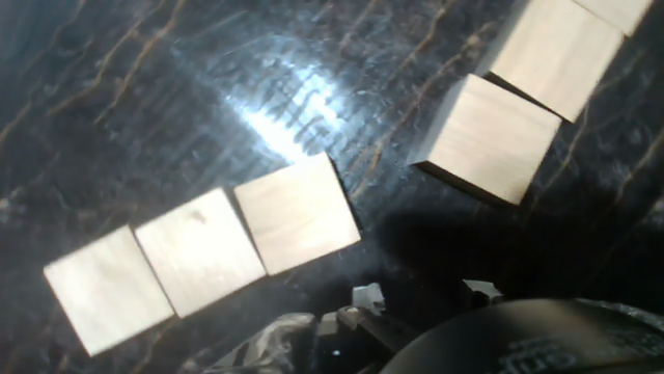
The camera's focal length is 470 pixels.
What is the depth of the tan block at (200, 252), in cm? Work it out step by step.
Physical size ≈ 4.9 cm
Opposite edges: (177, 208), (223, 296)
Size in pixels = √((223 − 177)² + (296 − 208)²) = 99 px
Depth = focal length × physical size ÷ size in pixels = 470 × 4.9 ÷ 99 = 23.3 cm
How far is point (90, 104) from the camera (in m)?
0.279
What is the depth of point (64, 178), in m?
0.281
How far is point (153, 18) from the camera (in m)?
0.278
